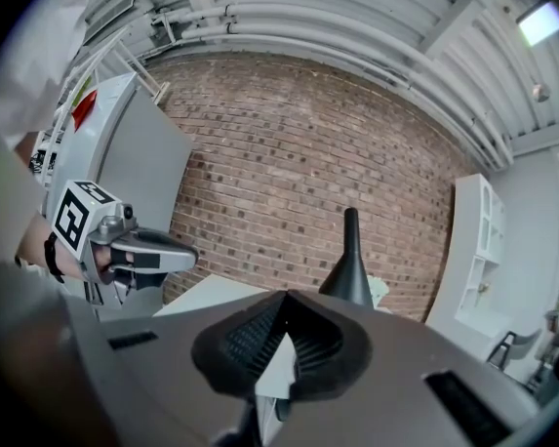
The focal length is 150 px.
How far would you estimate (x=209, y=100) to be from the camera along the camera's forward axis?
81.8 centimetres

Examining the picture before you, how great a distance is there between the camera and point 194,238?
85.4 cm

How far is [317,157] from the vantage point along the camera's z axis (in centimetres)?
83.4

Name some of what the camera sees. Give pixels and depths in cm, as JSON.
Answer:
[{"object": "lamp", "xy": [348, 263], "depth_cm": 33.6}]

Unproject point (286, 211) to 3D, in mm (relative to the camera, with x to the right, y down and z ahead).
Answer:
(39, -71, 847)

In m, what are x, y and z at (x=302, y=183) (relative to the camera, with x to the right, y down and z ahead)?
(0.138, -0.234, 0.841)

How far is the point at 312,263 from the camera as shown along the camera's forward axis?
2.826 ft

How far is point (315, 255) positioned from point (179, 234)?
86.7 centimetres

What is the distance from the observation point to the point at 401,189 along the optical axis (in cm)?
84.3

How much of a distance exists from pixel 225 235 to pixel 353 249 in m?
0.71

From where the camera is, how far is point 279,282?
86.5cm

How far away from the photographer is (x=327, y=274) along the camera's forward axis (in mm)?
865

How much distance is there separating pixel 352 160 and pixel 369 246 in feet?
1.88

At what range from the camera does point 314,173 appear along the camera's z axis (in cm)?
83.9

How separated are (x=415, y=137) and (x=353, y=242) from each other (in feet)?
4.27
